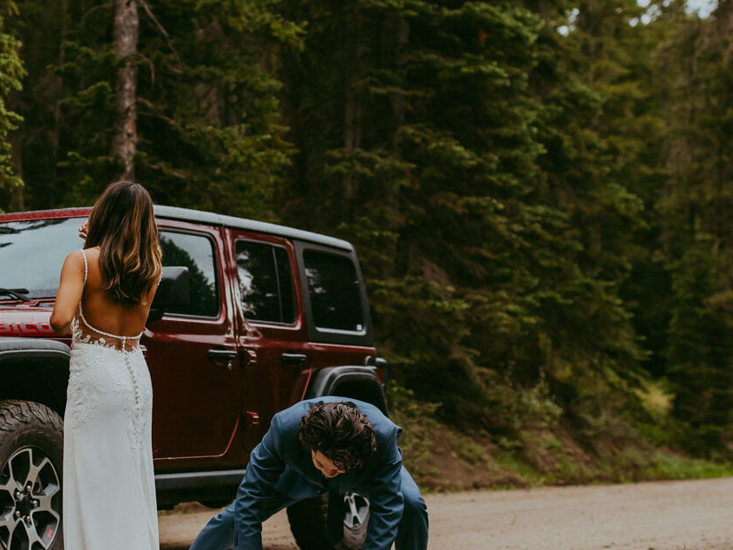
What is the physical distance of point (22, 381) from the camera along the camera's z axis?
20.9ft

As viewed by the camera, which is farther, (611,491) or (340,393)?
(611,491)

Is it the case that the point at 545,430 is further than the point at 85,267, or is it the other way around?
the point at 545,430

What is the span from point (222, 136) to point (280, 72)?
5.43 m

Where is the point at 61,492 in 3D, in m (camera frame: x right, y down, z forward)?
(-1.63, 1.17, 6.22)

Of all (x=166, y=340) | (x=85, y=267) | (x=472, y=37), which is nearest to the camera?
(x=85, y=267)

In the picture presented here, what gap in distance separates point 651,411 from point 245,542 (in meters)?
25.3

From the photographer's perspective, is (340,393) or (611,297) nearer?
(340,393)

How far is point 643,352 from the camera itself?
89.1 ft

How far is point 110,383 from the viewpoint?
5646mm

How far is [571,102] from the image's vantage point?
26240 mm

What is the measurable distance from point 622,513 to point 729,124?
71.7 ft

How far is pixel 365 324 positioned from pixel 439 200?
37.0 ft

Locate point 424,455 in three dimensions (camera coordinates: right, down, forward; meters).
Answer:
(0.84, 2.71, 18.13)

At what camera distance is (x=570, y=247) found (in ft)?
81.4

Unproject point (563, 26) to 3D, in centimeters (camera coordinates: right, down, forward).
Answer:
(431, -553, 2709)

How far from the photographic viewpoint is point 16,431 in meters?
5.91

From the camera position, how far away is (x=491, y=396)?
21024mm

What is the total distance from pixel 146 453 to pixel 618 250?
81.4ft

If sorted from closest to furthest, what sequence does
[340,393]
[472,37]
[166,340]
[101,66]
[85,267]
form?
[85,267]
[166,340]
[340,393]
[101,66]
[472,37]

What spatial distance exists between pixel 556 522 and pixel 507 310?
8485mm

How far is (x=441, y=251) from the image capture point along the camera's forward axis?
21.4 m

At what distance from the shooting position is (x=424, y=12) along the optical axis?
812 inches
